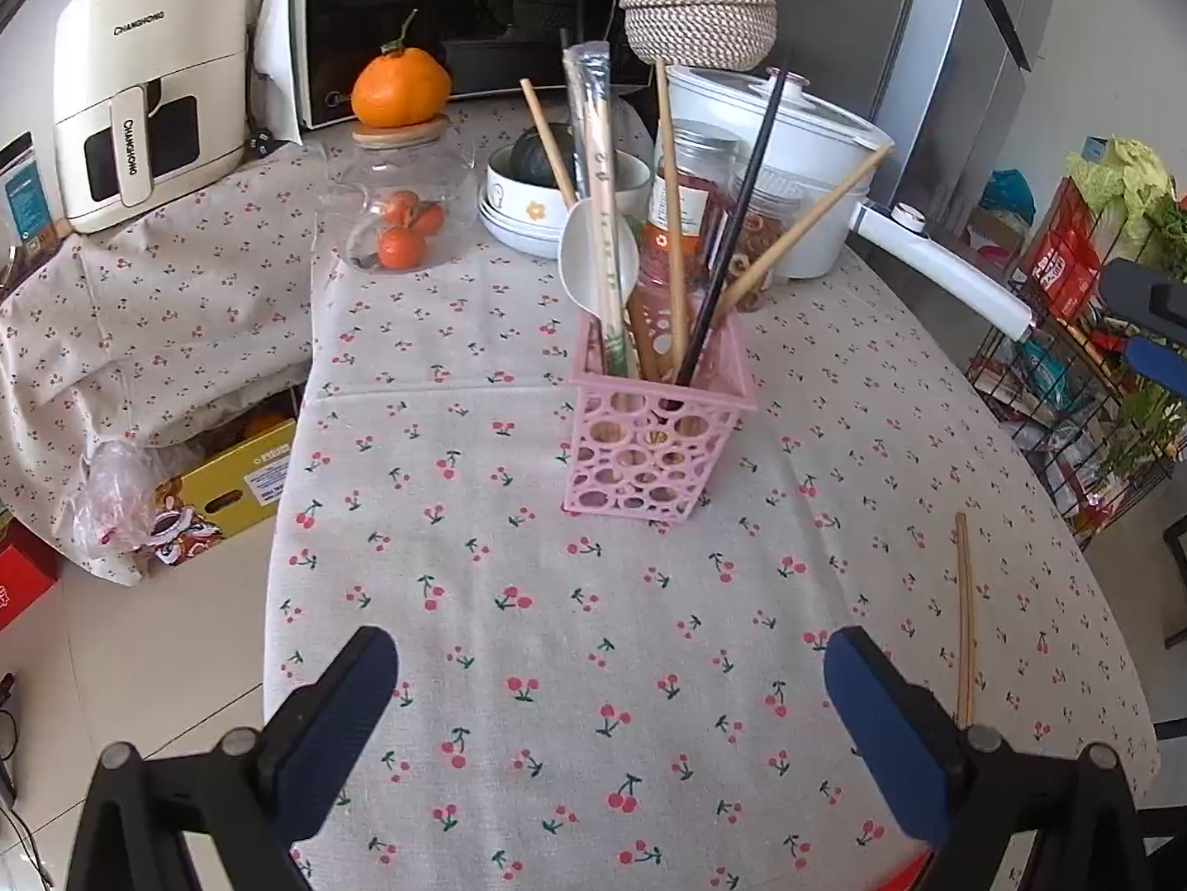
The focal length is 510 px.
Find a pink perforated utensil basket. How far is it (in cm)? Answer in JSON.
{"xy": [647, 443], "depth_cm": 22.6}
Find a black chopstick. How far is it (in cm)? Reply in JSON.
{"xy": [776, 100], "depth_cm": 17.1}
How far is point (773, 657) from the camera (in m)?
0.235
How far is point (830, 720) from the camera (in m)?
0.217
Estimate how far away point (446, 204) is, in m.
0.404
